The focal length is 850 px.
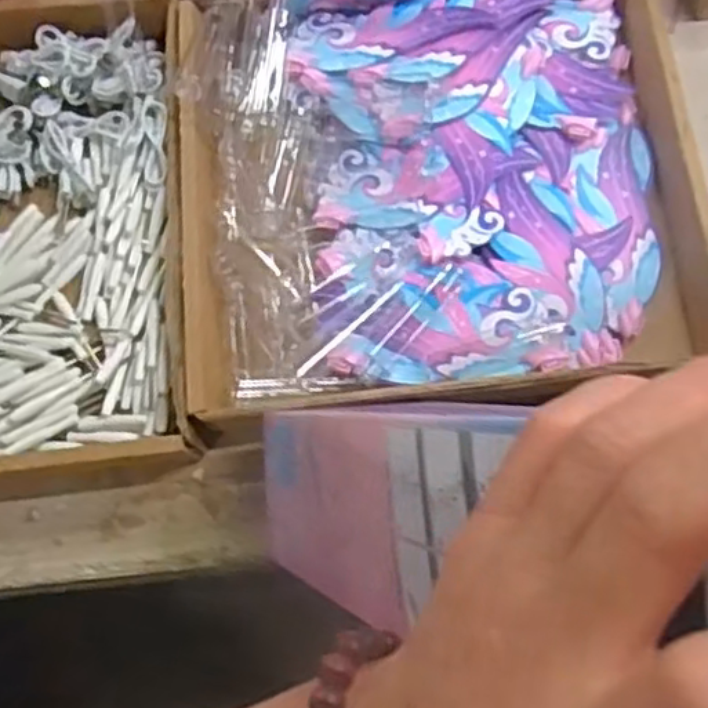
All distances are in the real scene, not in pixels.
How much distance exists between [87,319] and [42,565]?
0.577 feet

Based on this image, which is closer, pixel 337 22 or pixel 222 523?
pixel 222 523

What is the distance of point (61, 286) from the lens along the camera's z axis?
26.08 inches

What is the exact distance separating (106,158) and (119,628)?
55.0cm

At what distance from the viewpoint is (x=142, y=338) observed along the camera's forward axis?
0.636 m

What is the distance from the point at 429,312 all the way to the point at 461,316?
23 millimetres

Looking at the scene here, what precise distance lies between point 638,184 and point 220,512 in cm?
40.3

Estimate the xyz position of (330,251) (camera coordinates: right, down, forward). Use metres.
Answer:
(-0.016, -0.076, 0.626)

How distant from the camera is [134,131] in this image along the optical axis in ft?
2.241

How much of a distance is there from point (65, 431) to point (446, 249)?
29.9 centimetres

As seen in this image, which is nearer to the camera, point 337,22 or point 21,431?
point 21,431

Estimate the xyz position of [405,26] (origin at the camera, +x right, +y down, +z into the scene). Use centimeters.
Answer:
(4.0, -25.7, 65.7)

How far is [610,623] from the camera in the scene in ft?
0.491

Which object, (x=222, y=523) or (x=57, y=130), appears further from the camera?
(x=57, y=130)

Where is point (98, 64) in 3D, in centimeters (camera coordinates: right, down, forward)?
(-20.0, -22.9, 68.1)

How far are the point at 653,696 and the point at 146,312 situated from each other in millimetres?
553

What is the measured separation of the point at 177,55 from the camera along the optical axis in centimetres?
67.9

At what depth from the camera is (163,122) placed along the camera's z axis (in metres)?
0.670

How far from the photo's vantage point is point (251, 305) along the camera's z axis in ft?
2.097

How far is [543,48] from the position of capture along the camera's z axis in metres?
0.673

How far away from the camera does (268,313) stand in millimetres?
636
